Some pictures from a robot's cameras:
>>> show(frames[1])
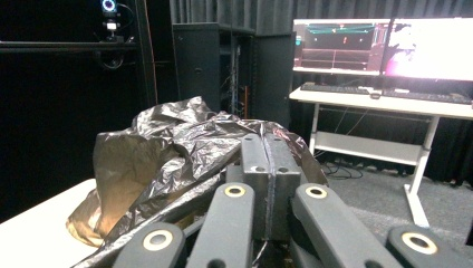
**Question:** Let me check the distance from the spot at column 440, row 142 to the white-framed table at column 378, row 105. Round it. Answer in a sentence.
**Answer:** Between the spot at column 440, row 142 and the white-framed table at column 378, row 105, the distance is 1.1 m.

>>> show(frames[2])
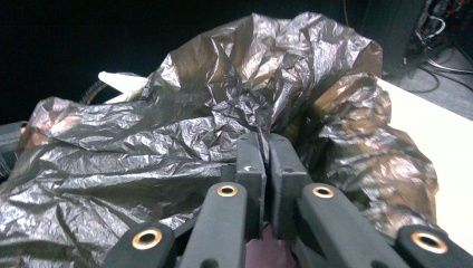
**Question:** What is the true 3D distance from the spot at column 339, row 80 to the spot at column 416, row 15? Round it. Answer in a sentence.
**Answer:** A string stretched from the spot at column 339, row 80 to the spot at column 416, row 15 would measure 1.5 m.

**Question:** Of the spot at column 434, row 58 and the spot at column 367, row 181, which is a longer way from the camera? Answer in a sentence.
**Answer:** Comparing the spot at column 367, row 181 and the spot at column 434, row 58, the more distant object is the spot at column 434, row 58.

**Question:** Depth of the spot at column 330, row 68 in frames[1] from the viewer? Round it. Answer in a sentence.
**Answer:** The distance from the camera to the spot at column 330, row 68 in frames[1] is 1.7 m.

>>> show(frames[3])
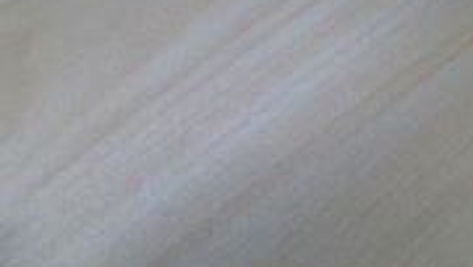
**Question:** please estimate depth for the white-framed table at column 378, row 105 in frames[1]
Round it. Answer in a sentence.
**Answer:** The distance from the camera to the white-framed table at column 378, row 105 in frames[1] comes out to 1.4 m.

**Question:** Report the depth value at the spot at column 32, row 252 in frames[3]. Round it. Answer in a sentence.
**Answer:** The picture puts the spot at column 32, row 252 in frames[3] at a depth of 0.1 m.

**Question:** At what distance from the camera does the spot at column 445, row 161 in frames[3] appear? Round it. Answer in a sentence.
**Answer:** The distance from the camera to the spot at column 445, row 161 in frames[3] comes out to 0.1 m.

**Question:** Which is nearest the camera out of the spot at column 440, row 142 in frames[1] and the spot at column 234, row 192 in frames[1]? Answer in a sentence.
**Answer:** When the spot at column 440, row 142 in frames[1] and the spot at column 234, row 192 in frames[1] are compared by distance to the camera, the closer is the spot at column 234, row 192 in frames[1].

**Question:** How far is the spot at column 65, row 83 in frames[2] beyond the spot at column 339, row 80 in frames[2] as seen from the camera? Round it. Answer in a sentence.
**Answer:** Seen from the camera, the spot at column 65, row 83 in frames[2] lies further off than the spot at column 339, row 80 in frames[2] by about 0.6 m.

